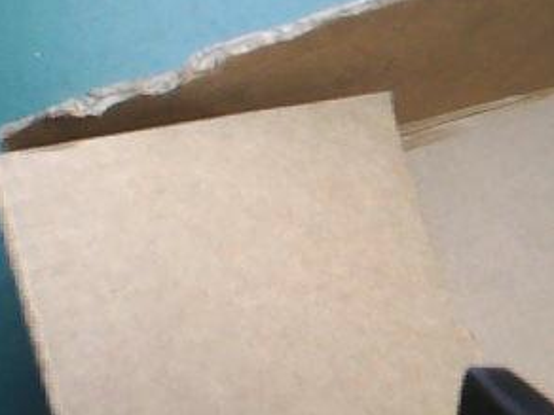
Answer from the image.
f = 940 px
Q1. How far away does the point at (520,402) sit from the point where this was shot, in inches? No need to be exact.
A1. Estimated at 4 in.

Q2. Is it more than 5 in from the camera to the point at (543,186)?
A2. Yep

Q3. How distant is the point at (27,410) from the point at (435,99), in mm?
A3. Estimated: 145 mm.

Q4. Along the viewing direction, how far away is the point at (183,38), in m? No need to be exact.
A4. Depth: 0.29 m.

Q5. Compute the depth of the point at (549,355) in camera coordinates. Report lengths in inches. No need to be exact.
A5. It's 11 in away.

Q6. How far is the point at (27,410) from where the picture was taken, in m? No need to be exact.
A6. It's about 0.27 m away.

